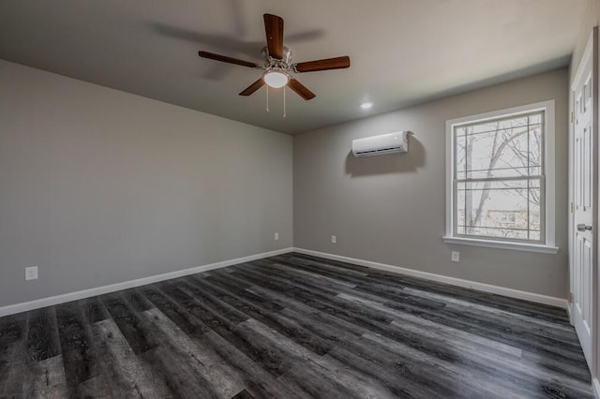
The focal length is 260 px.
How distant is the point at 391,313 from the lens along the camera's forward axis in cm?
252

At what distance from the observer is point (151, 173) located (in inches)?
136

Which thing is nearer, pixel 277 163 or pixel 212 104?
pixel 212 104

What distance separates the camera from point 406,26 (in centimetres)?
203

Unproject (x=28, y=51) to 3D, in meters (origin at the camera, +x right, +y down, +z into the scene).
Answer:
(-2.45, -1.34, 2.34)

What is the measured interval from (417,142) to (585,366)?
2717mm

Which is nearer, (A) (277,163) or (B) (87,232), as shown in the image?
(B) (87,232)

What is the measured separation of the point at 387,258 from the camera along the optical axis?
3939 millimetres

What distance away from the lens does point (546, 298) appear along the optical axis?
2.71 m

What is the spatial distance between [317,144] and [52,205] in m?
3.83

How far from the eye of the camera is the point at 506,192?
3037 millimetres

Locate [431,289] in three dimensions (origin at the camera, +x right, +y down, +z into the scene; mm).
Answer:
(1592, 1093, 3135)

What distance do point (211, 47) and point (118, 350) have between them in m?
2.57

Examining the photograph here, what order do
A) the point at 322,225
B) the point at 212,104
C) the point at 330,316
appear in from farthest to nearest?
1. the point at 322,225
2. the point at 212,104
3. the point at 330,316

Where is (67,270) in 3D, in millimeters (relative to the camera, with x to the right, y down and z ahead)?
(-2529, 772, 2828)

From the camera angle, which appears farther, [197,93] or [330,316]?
[197,93]

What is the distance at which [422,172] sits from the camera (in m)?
3.60

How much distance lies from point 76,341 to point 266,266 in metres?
2.49

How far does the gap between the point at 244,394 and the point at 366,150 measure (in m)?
3.43

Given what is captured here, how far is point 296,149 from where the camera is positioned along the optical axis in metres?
5.30

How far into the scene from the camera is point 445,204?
3391mm

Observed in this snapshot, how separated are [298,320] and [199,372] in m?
0.95

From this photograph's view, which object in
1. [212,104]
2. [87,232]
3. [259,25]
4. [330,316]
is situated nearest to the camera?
[259,25]
